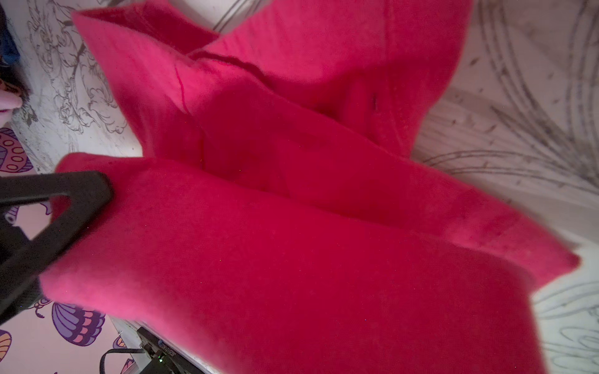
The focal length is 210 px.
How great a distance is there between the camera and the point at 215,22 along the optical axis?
10.6cm

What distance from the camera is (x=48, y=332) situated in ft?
1.548

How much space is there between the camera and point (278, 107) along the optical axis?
92 mm

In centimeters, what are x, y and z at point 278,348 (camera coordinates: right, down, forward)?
(-0.5, 4.6, 6.3)

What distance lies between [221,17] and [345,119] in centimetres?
7.9

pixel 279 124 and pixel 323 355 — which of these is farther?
pixel 279 124

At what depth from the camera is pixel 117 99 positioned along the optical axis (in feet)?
0.437

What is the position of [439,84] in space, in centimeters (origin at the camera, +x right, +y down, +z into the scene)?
(5.1, -3.3, 7.4)

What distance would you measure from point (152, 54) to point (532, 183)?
0.167 meters

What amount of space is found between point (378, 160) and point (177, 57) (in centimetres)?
10.2

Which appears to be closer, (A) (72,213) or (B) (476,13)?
(B) (476,13)

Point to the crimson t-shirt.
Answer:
(292, 242)

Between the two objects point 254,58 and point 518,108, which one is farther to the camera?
point 254,58

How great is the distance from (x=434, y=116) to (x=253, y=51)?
0.252 ft

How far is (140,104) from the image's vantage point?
127mm

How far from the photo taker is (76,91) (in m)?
0.206

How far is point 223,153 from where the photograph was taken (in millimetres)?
117

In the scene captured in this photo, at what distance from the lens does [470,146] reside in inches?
3.09
